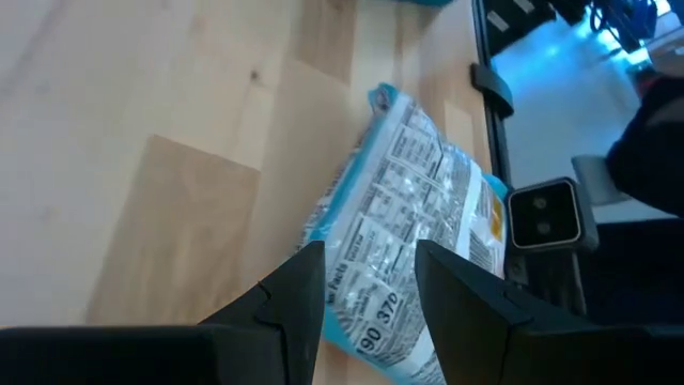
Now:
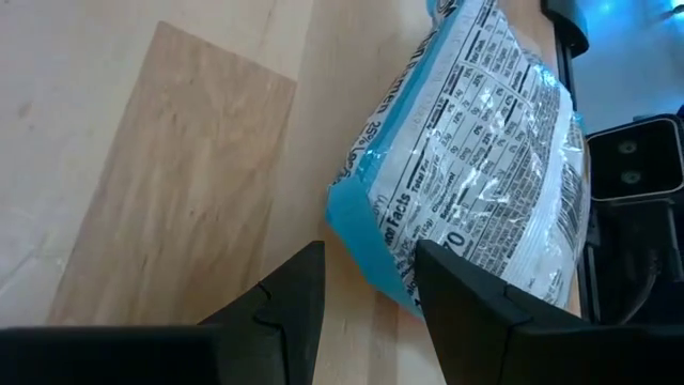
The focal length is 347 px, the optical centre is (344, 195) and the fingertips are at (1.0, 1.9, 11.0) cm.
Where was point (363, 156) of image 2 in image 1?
[312, 233]
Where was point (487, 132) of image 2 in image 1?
[411, 211]
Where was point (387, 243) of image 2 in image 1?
[330, 304]
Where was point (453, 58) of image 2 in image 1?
[382, 153]
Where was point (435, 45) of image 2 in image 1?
[370, 139]
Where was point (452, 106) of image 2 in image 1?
[381, 192]
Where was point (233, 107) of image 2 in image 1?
[209, 198]
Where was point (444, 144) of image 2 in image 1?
[377, 222]
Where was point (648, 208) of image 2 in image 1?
[558, 253]
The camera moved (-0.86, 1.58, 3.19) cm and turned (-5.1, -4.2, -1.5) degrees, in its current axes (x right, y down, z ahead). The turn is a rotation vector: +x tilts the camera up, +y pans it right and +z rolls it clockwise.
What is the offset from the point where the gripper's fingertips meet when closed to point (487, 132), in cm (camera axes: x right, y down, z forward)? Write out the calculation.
Match in image 1: (411, 211)
Lens distortion: small
With the camera's turn undone = (411, 211) rotated by (5.1, 4.2, 1.5) degrees = (438, 182)
Shift in y = 182 - 132 = 50 px
Pixels from centre = 182 - 195 = -13 px
Depth = (focal length × move down - pixels from centre × move ahead) / shift = (347 × 1.58 - (-13) × 3.19) / 50 = (548.26 - (-41.47)) / 50 = 589.73 / 50 = 11.8 cm
Right of the camera = (x - centre x) × depth / focal length = (487 - 344) × 11.8 / 347 = 4.9 cm
Down from the camera = (y - centre y) × depth / focal length = (132 - 195) × 11.8 / 347 = -2.1 cm
From the fingertips = (right, down, depth) - fingertips = (4.9, -2.1, 11.8) - (1.0, 1.9, 11.0) = (3.9, -4.0, 0.8) cm
Is that point where the fingertips would close? no
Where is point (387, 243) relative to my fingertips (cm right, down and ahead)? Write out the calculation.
Match in image 1: (330, 304)
Lens distortion: small
With the camera's turn undone = (330, 304) rotated by (5.1, 4.2, 1.5) degrees = (353, 271)
Shift in x = 353 - 387 = -34 px
Pixels from centre = 353 - 344 = 9 px
Depth = (focal length × move right - pixels from centre × move ahead) / shift = (347 × (-0.86) - 9 × 3.19) / (-34) = (-298.42 - 28.71) / (-34) = -327.13 / (-34) = 9.6 cm
Right of the camera = (x - centre x) × depth / focal length = (387 - 344) × 9.6 / 347 = 1.2 cm
Down from the camera = (y - centre y) × depth / focal length = (243 - 195) × 9.6 / 347 = 1.3 cm
From the fingertips = (right, down, depth) - fingertips = (1.2, 1.3, 9.6) - (1.0, 1.9, 11.0) = (0.2, -0.6, -1.4) cm
Is that point where the fingertips would close? maybe
